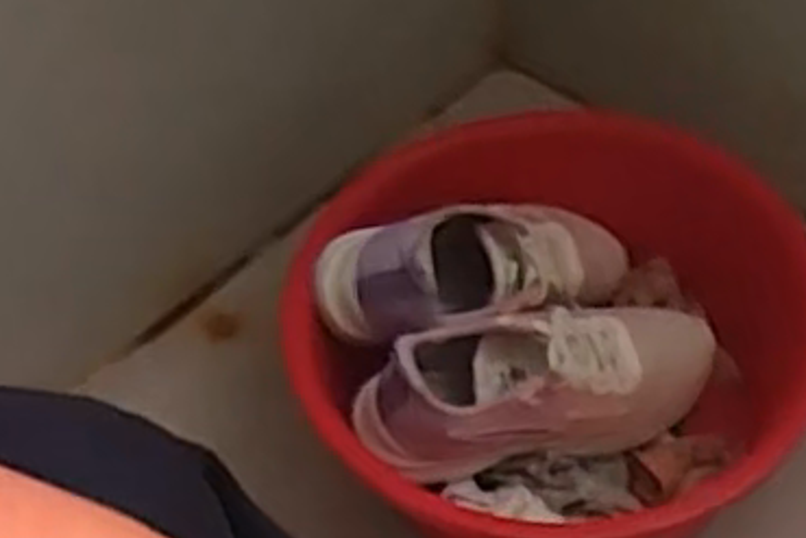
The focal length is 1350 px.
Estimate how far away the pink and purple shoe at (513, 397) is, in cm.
87.1
